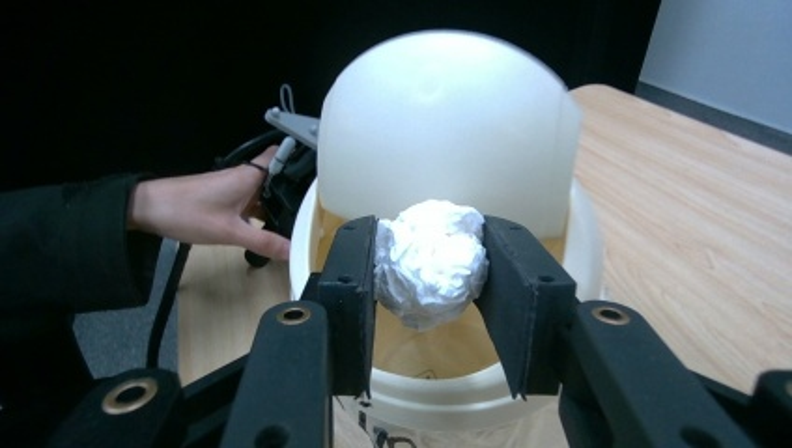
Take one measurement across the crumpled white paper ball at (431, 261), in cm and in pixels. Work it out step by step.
Real size: about 3.2 cm
Edge pixels: (431, 200), (431, 329)
Size in the image = 329 - 200 = 129 px
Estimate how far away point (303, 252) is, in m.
0.162
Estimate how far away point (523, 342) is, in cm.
7.6
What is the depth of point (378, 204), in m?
0.139
